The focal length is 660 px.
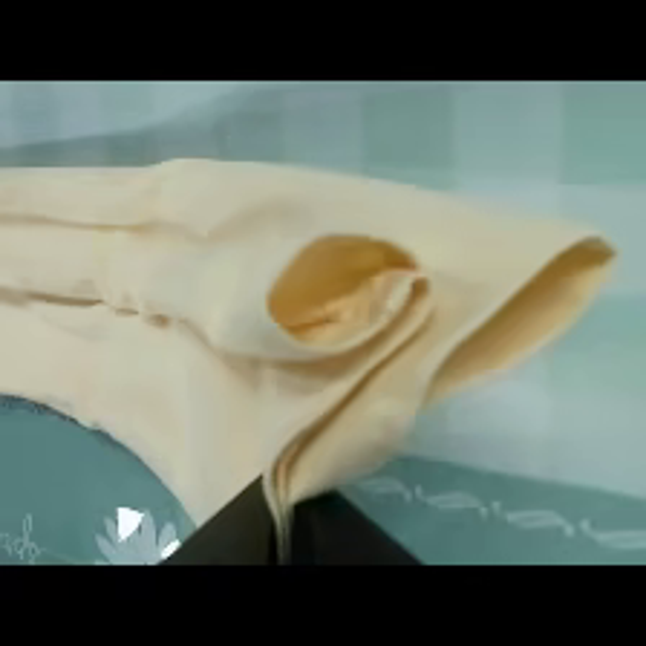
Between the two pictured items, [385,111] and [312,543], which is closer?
[312,543]

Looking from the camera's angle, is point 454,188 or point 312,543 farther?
point 454,188

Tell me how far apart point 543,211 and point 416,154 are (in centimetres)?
5.4

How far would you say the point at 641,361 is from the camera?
0.782 feet

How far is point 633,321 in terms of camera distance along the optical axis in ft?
0.774

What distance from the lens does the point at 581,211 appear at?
9.23 inches

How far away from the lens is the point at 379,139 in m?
0.269

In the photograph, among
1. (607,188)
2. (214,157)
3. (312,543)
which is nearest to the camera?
(312,543)

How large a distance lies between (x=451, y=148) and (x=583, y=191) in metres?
0.051

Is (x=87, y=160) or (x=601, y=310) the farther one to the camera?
(x=87, y=160)

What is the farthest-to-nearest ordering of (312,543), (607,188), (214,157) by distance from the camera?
(214,157) → (607,188) → (312,543)

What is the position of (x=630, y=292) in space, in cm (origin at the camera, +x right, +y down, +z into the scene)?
(12.3, -2.3, 23.4)

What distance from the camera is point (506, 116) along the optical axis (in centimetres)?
23.8

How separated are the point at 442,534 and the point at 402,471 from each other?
0.110 ft

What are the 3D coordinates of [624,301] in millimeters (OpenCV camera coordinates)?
(122, -20, 236)

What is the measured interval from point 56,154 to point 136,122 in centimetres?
7.2

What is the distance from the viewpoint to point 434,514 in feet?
0.996

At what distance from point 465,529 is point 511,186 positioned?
0.149 metres

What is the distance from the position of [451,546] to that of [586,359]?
0.353 ft

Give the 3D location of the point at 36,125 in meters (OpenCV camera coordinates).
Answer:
(-0.145, -0.139, 0.394)

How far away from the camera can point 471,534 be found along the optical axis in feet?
0.966

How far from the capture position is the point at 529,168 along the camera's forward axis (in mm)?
239

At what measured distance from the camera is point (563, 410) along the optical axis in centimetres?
25.8
